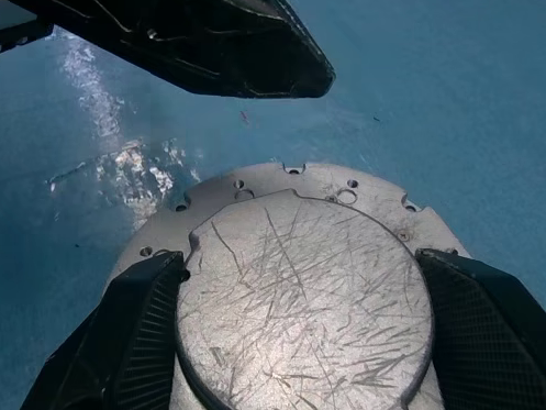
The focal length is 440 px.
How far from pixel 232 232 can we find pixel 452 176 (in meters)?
0.121

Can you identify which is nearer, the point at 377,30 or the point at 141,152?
the point at 141,152

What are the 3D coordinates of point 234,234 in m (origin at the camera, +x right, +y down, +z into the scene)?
(-0.009, 0.007, 0.101)

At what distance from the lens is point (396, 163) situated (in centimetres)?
18.8

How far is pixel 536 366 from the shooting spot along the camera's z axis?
0.063 m

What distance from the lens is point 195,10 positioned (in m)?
0.076

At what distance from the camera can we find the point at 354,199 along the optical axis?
4.54 inches

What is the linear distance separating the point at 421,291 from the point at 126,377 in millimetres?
60

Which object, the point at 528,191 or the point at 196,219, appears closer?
the point at 196,219

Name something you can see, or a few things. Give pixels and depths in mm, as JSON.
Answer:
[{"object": "lid", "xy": [302, 314], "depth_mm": 88}]

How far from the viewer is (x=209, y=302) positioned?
9.0cm

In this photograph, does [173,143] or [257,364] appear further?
[173,143]

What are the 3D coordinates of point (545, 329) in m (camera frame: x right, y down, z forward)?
(0.042, 0.019, 0.069)

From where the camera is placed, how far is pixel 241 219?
0.105 metres

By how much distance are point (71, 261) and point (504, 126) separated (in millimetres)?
196

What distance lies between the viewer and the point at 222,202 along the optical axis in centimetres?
11.4

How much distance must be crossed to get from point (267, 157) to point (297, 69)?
0.310ft

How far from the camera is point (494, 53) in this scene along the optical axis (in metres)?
0.243
